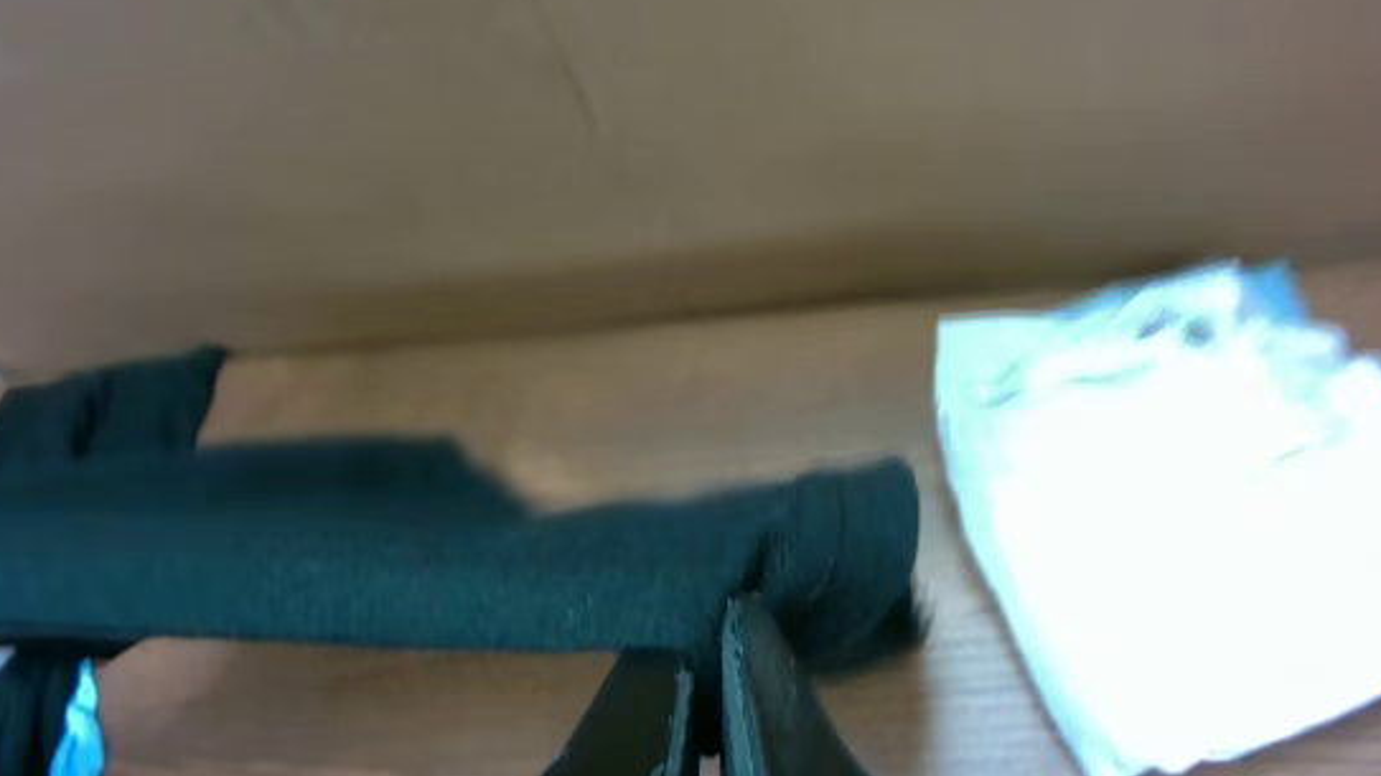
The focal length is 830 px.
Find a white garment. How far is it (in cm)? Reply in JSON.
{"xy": [1242, 530], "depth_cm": 46.0}
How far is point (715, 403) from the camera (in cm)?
69.7
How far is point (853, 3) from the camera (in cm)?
45.5
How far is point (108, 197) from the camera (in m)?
0.623
